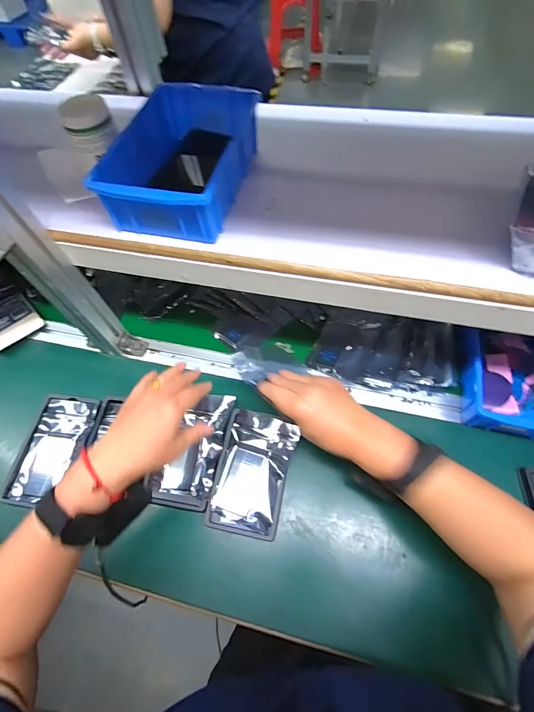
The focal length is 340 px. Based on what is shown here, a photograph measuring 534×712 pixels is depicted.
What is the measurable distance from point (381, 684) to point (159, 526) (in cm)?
36.2

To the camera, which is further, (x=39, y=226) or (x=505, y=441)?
(x=505, y=441)

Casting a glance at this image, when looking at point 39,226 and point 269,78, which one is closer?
point 39,226

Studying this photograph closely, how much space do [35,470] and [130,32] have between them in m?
0.627

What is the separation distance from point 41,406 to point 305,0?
2.672 meters

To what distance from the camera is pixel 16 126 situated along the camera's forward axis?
62.2cm

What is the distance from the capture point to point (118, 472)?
319mm

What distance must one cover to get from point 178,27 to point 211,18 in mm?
80

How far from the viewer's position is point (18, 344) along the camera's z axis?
1.955ft

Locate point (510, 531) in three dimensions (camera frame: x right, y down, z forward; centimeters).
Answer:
(22.5, 16.2, 31.8)

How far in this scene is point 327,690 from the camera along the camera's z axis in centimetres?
27.3

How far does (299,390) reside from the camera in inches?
15.22

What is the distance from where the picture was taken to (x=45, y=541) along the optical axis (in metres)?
0.299

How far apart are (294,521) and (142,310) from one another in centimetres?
42.4

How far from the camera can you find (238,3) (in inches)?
31.09

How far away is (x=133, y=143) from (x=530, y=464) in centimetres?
62.7

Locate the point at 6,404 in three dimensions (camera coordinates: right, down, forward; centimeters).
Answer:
(-41.2, 7.6, 54.4)

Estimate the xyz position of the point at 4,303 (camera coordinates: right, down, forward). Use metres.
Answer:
(-0.465, -0.093, 0.610)

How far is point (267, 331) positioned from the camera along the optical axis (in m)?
0.591

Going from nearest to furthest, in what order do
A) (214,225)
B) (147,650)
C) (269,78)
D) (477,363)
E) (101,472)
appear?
(101,472)
(214,225)
(477,363)
(147,650)
(269,78)

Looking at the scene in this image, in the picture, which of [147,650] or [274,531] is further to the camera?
[147,650]

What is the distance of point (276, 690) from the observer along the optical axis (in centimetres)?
27.3

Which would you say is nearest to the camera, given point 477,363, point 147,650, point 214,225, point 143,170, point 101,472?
point 101,472
